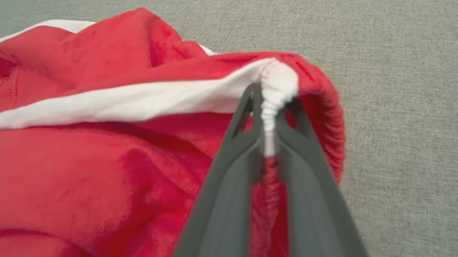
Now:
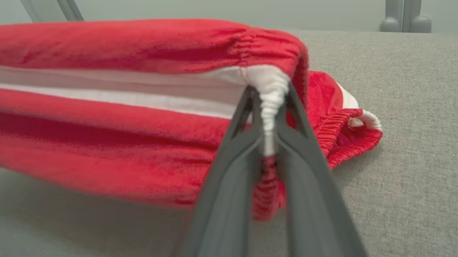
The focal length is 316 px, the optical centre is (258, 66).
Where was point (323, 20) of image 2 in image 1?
out of view
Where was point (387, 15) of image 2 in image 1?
out of view
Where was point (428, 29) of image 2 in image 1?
out of view
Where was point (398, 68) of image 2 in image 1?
out of view
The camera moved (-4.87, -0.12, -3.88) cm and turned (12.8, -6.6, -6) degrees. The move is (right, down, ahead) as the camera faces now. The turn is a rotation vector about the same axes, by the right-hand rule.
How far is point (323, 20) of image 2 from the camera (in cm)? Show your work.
Same point in image 1: out of view, so can't triangulate
Estimated depth ≈ 73.3 cm
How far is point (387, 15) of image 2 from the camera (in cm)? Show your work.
Same point in image 1: out of view, so can't triangulate
Estimated depth ≈ 67.4 cm
